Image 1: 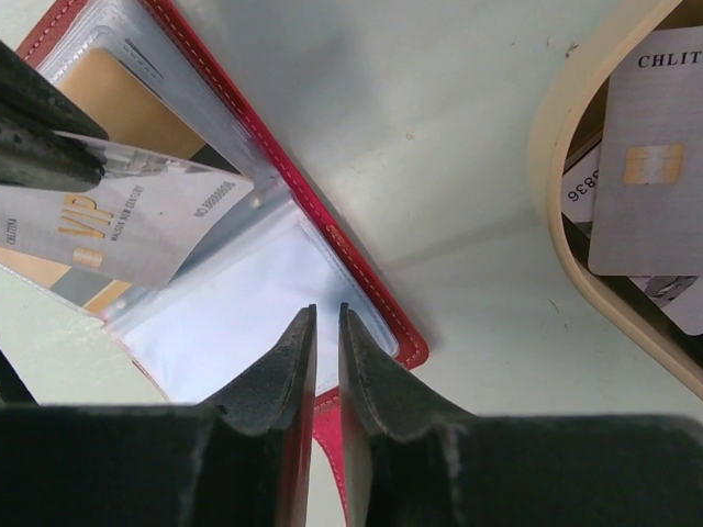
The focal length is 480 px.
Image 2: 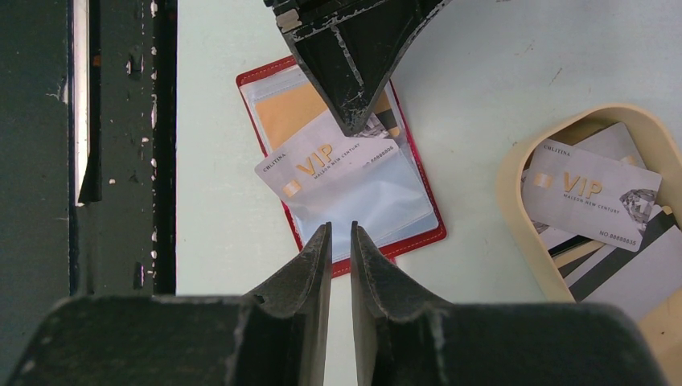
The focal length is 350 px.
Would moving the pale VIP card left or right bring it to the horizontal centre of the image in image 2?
left
